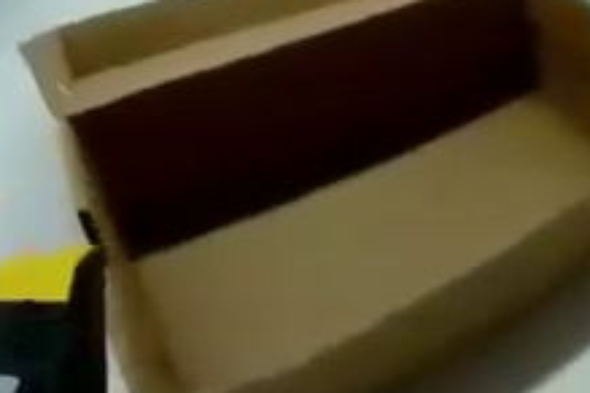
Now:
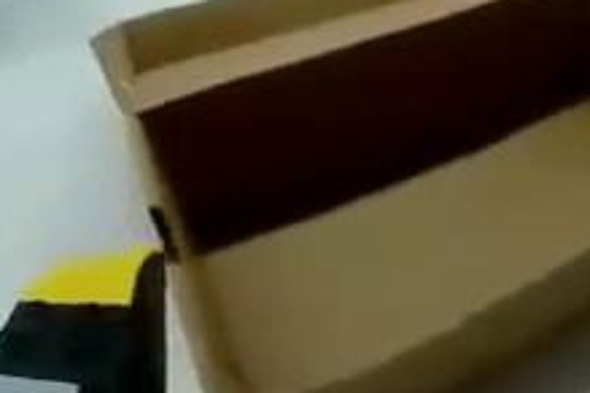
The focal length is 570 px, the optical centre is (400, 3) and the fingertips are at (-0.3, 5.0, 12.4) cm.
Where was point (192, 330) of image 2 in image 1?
[118, 330]
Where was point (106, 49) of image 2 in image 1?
[38, 55]
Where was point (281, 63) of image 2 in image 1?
[212, 65]
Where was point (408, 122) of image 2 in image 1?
[339, 122]
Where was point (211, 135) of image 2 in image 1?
[140, 138]
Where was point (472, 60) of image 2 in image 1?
[402, 59]
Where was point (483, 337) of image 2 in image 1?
[405, 335]
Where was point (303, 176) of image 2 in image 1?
[235, 177]
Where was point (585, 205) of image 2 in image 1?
[515, 201]
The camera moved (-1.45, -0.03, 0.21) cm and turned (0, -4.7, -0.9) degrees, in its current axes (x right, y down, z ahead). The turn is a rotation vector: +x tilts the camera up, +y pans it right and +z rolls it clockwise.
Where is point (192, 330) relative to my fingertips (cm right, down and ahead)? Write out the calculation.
In image 1: (118, 330)
Lens distortion: too large to triangulate
Estimated depth: about 15.8 cm
Right of the camera: about -6.9 cm
Down from the camera: about 10.9 cm
From the fingertips = (right, down, depth) - fingertips = (-6.9, 10.9, 15.8) - (-0.3, 5.0, 12.4) = (-6.6, 5.9, 3.4) cm
Between the fingers? no
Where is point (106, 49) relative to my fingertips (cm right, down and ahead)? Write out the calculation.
In image 1: (38, 55)
Lens distortion: too large to triangulate
Estimated depth: about 26.1 cm
Right of the camera: about -14.9 cm
Down from the camera: about 2.4 cm
From the fingertips = (right, down, depth) - fingertips = (-14.9, 2.4, 26.1) - (-0.3, 5.0, 12.4) = (-14.6, -2.6, 13.7) cm
Between the fingers? no
